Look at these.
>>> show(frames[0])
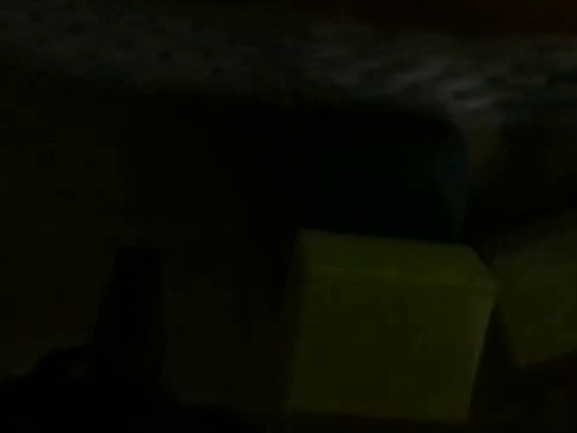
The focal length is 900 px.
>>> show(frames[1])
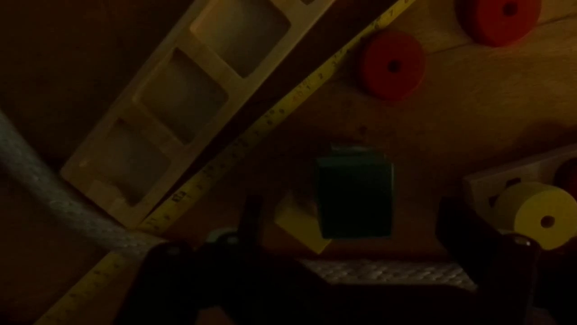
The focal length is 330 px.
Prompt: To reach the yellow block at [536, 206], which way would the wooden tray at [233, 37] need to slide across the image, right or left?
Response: right

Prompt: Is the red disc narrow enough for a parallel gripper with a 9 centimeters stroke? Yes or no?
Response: yes

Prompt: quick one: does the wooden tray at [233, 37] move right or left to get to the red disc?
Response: right

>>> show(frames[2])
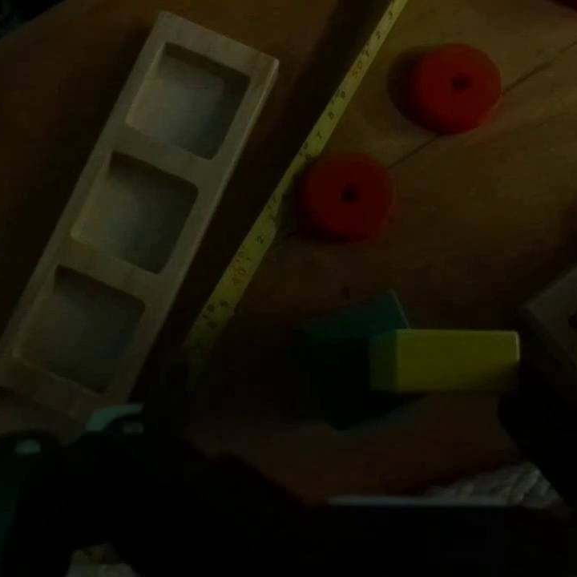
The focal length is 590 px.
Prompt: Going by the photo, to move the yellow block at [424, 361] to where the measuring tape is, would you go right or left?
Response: left

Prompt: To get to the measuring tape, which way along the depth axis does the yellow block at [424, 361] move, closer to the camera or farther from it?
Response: farther

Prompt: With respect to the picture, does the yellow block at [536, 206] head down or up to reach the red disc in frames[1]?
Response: up

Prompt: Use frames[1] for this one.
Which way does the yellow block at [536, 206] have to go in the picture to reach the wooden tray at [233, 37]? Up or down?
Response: up

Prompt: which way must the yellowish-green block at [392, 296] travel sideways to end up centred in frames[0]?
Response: left

